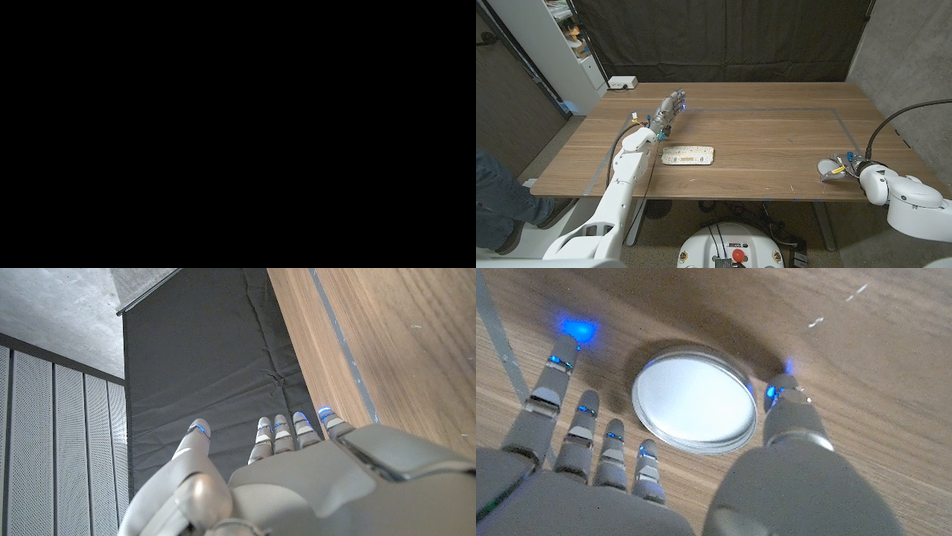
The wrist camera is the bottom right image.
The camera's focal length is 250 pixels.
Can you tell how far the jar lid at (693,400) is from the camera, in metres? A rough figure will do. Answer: ~0.16 m
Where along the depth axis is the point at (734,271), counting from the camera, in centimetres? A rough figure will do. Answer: ~12 cm
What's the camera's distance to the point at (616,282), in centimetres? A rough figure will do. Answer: ~13 cm
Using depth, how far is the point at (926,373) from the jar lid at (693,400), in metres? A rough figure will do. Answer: ~0.11 m
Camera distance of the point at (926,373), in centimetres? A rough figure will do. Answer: ~14 cm
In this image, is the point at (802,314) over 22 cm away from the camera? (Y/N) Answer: N
